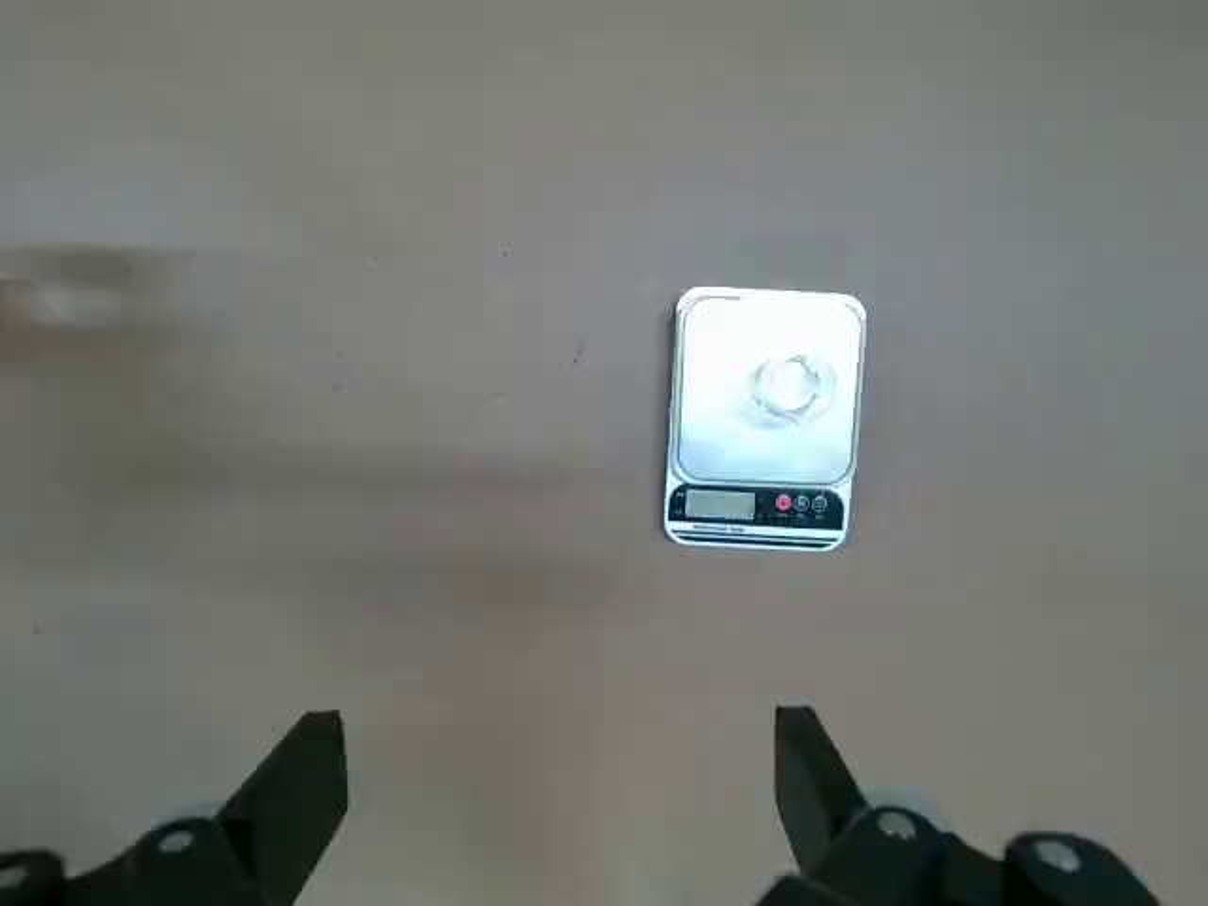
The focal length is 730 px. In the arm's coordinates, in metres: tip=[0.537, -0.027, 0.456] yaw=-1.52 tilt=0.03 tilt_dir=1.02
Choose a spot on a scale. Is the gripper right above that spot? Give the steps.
Scale: at (769, 359)
Going straight down, the gripper lands at: (610, 467)
Offset right in the picture ≈ 0.124 m
Offset up in the picture ≈ 0.086 m
Picture right, in the arm's axes = (cos(yaw), sin(yaw)) = (cos(-1.52), sin(-1.52)) = (0.051, -0.999)
Picture up, in the arm's axes = (-sin(yaw), cos(yaw)) = (0.999, 0.051)
Move = offset right × picture right + offset up × picture up = 0.124 × (0.051, -0.999) + 0.086 × (0.999, 0.051) = (0.092, -0.119) m
New position = tip + move = (0.537, -0.027) + (0.092, -0.119) = (0.629, -0.146) m
Distance to move = √(0.092² + (-0.119)²) = 0.150 m
Lined up (within 0.02 m)? 0.150 ≥ 0.02, so no
